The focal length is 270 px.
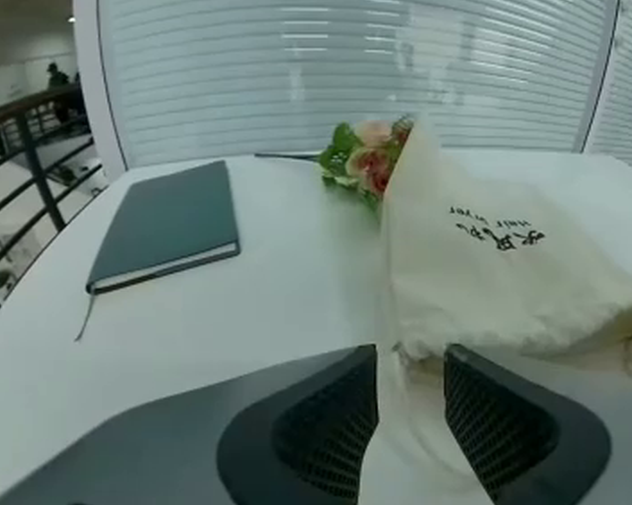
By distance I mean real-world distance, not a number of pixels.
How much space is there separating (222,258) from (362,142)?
18.2 cm

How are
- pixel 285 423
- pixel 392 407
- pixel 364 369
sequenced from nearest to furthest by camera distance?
pixel 285 423
pixel 364 369
pixel 392 407

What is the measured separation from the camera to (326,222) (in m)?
0.29

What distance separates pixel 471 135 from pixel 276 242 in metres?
0.46

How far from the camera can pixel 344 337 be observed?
18.5 cm

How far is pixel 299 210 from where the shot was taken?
1.039ft

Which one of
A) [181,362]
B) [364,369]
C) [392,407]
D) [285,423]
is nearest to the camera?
[285,423]

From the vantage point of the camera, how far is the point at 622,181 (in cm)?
31.0

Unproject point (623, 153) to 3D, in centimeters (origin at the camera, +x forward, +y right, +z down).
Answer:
(43.8, 93.9, -29.2)

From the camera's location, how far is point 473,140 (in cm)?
46.3

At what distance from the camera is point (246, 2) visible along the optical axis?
1.098 ft

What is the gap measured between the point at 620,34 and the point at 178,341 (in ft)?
3.26

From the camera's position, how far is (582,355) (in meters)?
0.12

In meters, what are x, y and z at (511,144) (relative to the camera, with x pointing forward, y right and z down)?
(0.461, 0.427, -0.243)

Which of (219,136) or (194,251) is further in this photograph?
(219,136)

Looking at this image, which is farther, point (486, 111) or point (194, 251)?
point (486, 111)

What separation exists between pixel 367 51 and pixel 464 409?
1.621ft

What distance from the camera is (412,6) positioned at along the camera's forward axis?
0.32 m

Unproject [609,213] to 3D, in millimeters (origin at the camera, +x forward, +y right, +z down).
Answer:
(238, 423, -43)

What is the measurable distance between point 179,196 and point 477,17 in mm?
563

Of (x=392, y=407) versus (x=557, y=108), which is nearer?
(x=392, y=407)

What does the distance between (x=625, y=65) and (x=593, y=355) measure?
0.83 m

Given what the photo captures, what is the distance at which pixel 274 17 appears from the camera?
349mm
